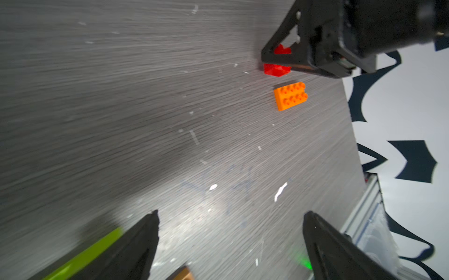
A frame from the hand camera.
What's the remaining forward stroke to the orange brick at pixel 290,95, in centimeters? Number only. 17.9
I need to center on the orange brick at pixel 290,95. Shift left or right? right
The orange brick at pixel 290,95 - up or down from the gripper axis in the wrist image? up
